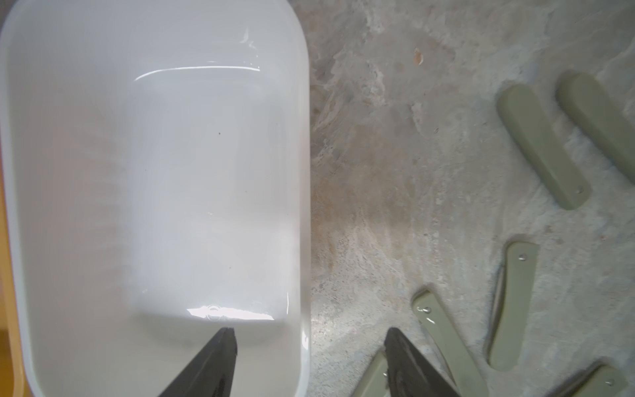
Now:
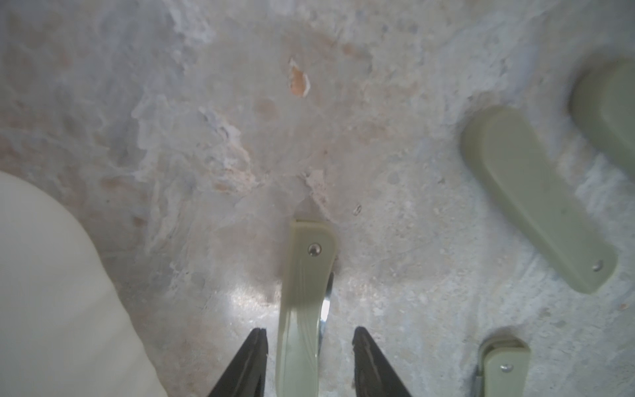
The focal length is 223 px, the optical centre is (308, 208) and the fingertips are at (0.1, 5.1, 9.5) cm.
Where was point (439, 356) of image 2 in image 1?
[475, 247]
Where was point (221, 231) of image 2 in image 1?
[358, 126]
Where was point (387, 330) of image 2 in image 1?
[442, 217]
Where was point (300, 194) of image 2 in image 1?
[406, 114]
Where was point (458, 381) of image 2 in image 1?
[487, 274]
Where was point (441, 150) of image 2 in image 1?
[486, 106]
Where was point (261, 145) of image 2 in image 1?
[392, 84]
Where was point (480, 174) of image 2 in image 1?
[508, 123]
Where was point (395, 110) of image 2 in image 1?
[463, 80]
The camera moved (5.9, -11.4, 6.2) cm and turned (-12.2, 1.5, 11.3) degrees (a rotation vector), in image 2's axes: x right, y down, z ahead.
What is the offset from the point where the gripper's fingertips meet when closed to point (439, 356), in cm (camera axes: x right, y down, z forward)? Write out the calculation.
Same point in image 1: (475, 247)
Lens distortion: small
With the camera's turn undone = (475, 247) rotated by (12.2, -1.5, -11.3) degrees = (466, 167)
Parallax in y = 167 − 356 = -189 px
Pixels from centre = 167 − 208 = -41 px
Depth = (focal length × move down − pixels from centre × move ahead) ÷ parallax = (223 × (-11.4) − (-41) × 6.2) ÷ (-189) = (-2542.2 − (-254.2)) ÷ (-189) = -2288 ÷ (-189) = 12.1 cm
Right of the camera ≈ 7.1 cm
Down from the camera ≈ 7.5 cm
From the fingertips = (right, down, depth) − fingertips = (7.1, 7.5, 12.1) − (0.1, 5.1, 9.5) = (7.0, 2.4, 2.6) cm
Is that point where the fingertips would close? no
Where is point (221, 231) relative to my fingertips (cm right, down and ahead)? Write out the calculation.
Same point in image 1: (358, 126)
Lens distortion: small
With the camera's turn undone = (358, 126) rotated by (12.2, -1.5, -11.3) degrees = (333, 58)
Parallax in y = 58 − 231 = -173 px
Pixels from centre = 58 − 208 = -150 px
Depth = (focal length × move down − pixels from centre × move ahead) ÷ parallax = (223 × (-11.4) − (-150) × 6.2) ÷ (-173) = (-2542.2 − (-930)) ÷ (-173) = -1612.2 ÷ (-173) = 9.3 cm
Right of the camera = (x − centre x) × depth ÷ focal length = (221 − 308) × 9.3 ÷ 223 = -3.6 cm
Down from the camera = (y − centre y) × depth ÷ focal length = (231 − 208) × 9.3 ÷ 223 = 1.0 cm
From the fingertips = (right, down, depth) − fingertips = (-3.6, 1.0, 9.3) − (0.1, 5.1, 9.5) = (-3.7, -4.1, -0.2) cm
Is that point where the fingertips would close? no
